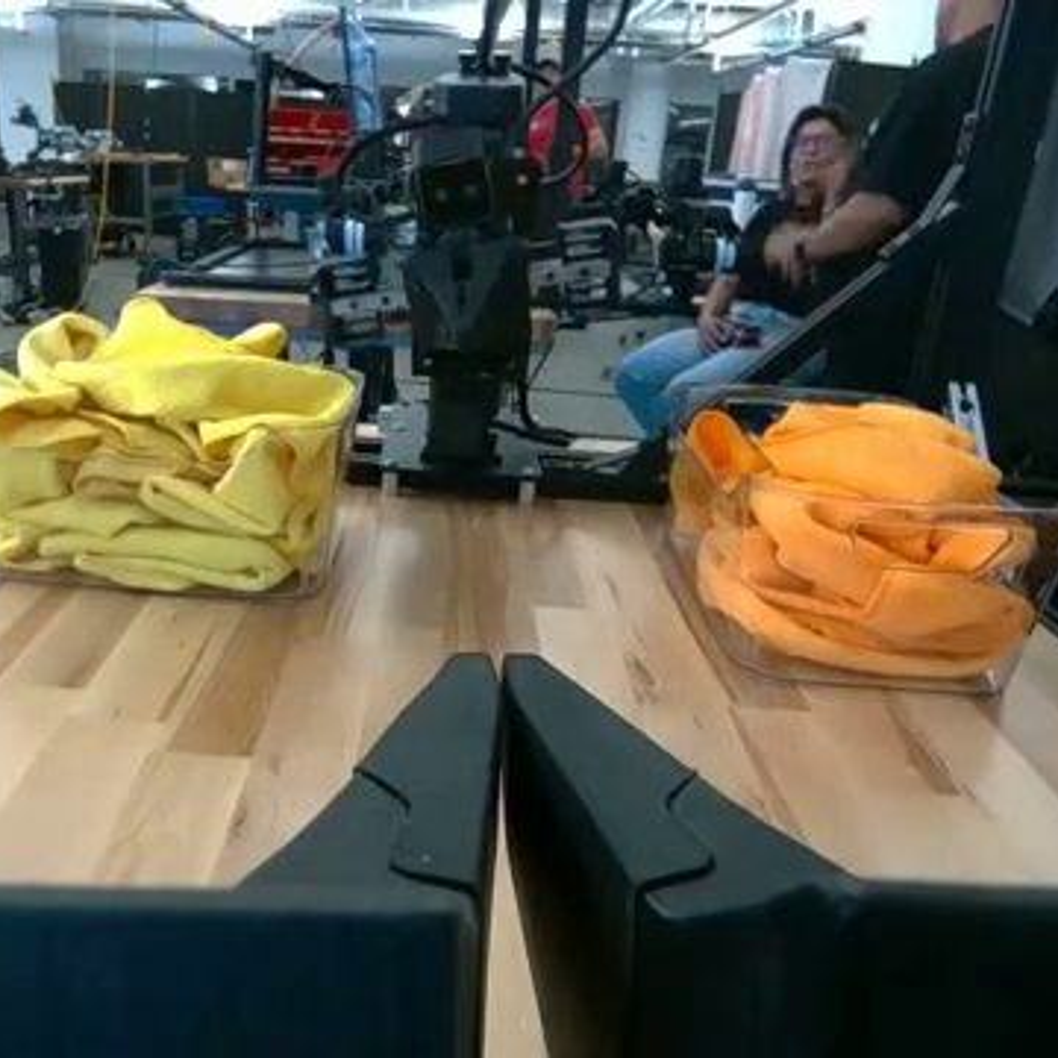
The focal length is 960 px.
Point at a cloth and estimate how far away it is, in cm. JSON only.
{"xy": [859, 548], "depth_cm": 48.1}
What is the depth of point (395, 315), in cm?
60.9
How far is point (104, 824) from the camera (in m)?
0.36
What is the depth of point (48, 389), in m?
0.54
